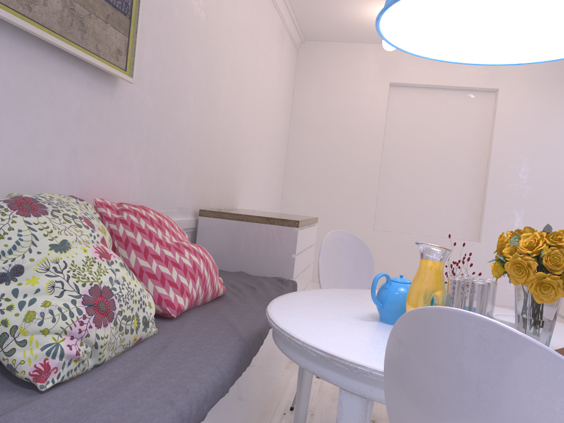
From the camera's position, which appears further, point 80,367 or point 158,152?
point 158,152

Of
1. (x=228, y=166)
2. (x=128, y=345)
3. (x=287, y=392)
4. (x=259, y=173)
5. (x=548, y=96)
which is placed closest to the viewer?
(x=128, y=345)

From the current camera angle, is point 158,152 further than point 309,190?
No

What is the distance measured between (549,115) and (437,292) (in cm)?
512

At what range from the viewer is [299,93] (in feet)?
19.8

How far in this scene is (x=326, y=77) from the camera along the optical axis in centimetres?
598

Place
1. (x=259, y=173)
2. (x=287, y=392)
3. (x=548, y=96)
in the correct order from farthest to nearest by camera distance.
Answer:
(x=548, y=96), (x=259, y=173), (x=287, y=392)

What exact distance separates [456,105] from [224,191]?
11.3 feet

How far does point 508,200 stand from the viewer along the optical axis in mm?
5601

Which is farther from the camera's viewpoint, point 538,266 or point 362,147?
point 362,147

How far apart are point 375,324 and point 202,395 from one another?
542 mm

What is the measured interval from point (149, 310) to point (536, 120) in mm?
5378

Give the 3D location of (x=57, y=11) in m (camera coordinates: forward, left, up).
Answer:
(1.59, 0.73, 0.65)

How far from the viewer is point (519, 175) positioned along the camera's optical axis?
558 cm

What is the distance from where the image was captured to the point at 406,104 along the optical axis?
19.5 ft

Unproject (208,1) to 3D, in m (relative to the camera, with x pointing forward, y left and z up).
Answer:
(3.02, 0.45, 1.30)

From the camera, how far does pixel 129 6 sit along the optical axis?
6.60 feet

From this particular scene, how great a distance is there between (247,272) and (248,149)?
1.54 m

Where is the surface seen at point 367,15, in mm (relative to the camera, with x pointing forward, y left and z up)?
(5043, -879, 2022)

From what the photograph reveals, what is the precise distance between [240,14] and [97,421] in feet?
10.8

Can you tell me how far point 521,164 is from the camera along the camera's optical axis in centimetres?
557

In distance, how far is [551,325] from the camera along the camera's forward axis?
1197mm

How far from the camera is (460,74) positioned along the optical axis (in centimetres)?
569
